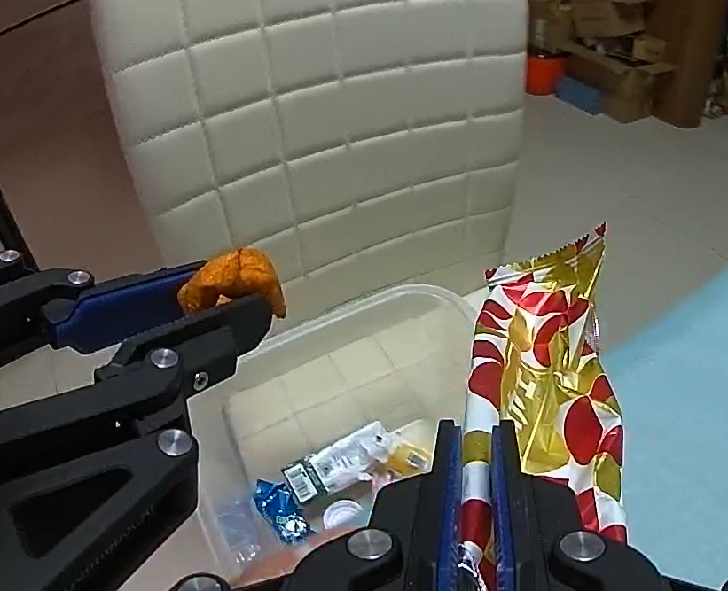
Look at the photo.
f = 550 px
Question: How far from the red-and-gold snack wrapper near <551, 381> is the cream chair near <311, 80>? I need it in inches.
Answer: I get 14.5 in.

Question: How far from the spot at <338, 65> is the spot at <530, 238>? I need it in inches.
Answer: I get 44.8 in.

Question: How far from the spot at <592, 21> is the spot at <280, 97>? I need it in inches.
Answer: I get 74.3 in.

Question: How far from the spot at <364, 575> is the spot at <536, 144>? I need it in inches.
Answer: I get 77.0 in.

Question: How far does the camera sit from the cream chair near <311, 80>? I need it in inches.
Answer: The cream chair near <311, 80> sits about 17.4 in away.

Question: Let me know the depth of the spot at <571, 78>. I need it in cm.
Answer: Around 202.7 cm.

